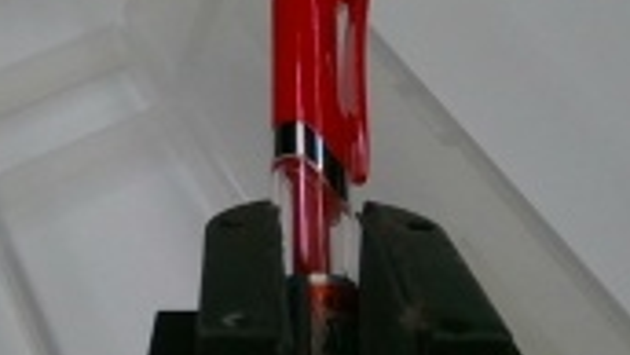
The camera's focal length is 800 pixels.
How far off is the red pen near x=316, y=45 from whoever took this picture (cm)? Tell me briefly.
The camera is separated from the red pen near x=316, y=45 by 10.0 cm.
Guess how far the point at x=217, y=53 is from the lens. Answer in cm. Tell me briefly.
The point at x=217, y=53 lies at roughly 23.7 cm from the camera.
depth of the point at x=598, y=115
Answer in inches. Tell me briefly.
The point at x=598, y=115 lies at roughly 11.1 in from the camera.
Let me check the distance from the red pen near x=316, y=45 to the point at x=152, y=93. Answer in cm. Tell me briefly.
distance from the red pen near x=316, y=45 to the point at x=152, y=93 is roughly 18.7 cm
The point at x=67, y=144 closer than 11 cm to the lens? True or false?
False
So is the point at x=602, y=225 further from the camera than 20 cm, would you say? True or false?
True
